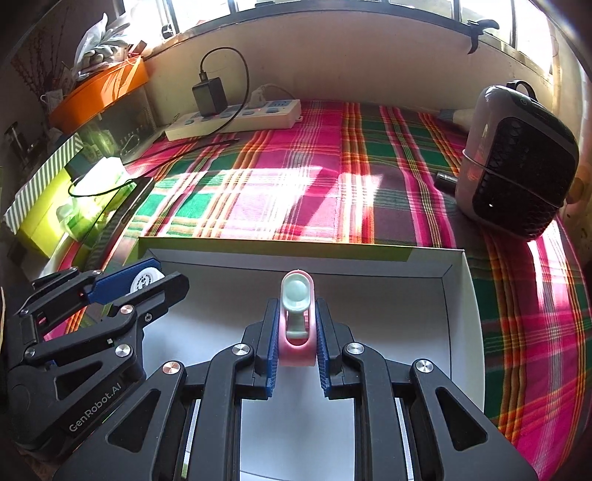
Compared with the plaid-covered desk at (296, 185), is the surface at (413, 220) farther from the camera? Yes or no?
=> No
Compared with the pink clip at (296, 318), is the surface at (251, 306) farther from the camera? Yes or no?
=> Yes
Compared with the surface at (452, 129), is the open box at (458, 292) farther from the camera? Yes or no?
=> No
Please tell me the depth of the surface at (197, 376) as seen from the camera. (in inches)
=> 2.7 inches
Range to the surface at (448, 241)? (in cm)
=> 16.3 centimeters
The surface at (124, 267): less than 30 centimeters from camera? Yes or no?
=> Yes
